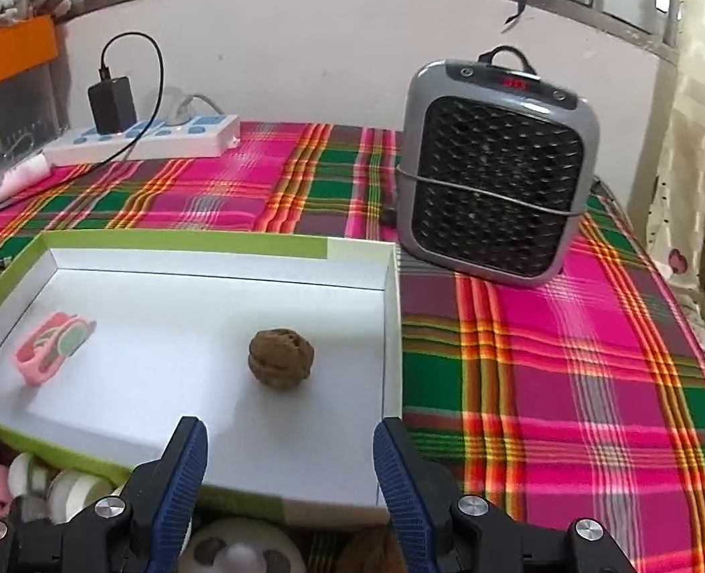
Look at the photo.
Query: Give the 3D distance separating point (89, 483) and point (151, 543). Give it in cm. Number only.
Result: 9
Query: Give the 3D distance separating point (556, 115) and point (5, 283). Give it in cm. Number only.
Result: 34
Query: Give the 3D distance separating point (555, 183) and point (116, 384). Give it in cm. Number only.
Result: 26
Query: What distance separates point (116, 384) from the camera, in cm? Number only.
Result: 18
